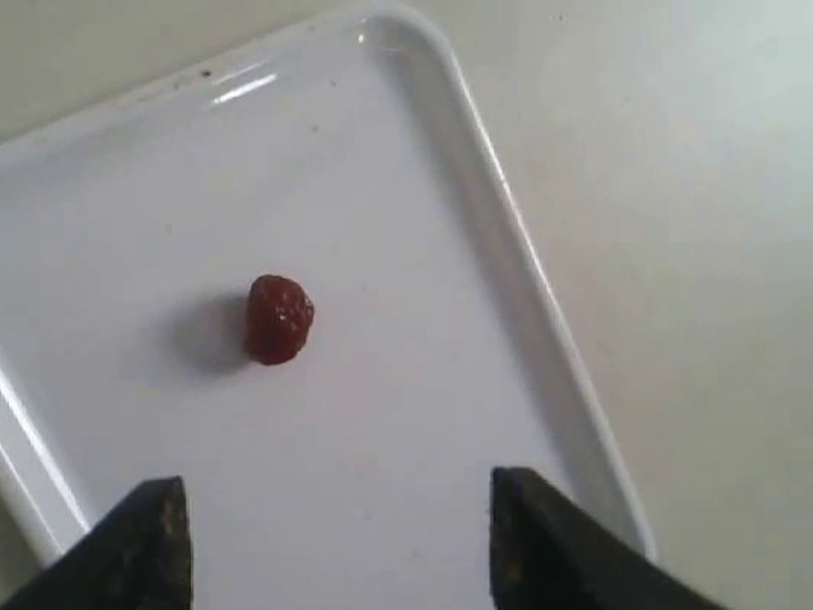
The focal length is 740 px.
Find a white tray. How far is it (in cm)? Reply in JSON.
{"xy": [68, 271], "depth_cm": 22.4}
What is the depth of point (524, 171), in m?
0.280
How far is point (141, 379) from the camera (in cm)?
23.3
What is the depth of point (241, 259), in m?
0.244
